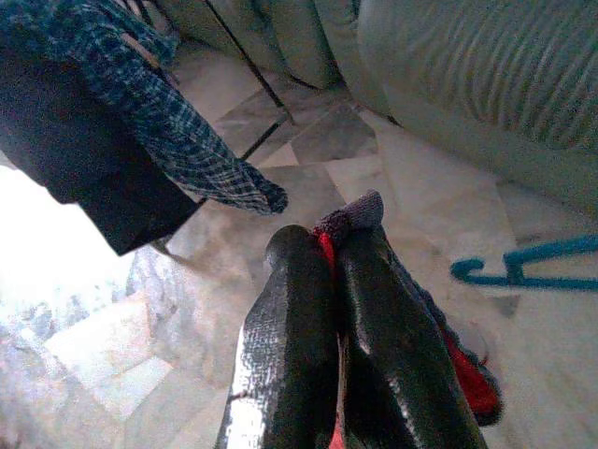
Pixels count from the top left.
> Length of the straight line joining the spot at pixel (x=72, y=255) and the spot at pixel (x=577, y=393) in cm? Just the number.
120.9
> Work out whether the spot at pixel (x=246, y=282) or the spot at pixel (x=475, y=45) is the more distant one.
spot at pixel (x=246, y=282)
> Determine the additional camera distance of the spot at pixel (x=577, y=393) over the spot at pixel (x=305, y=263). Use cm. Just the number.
55.4
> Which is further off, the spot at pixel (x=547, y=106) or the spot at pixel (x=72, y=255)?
spot at pixel (x=72, y=255)
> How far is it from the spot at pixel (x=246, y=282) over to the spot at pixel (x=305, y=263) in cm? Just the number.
83.0
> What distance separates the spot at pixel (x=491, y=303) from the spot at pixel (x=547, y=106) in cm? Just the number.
38.2
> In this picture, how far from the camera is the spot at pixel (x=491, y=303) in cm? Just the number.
72.4
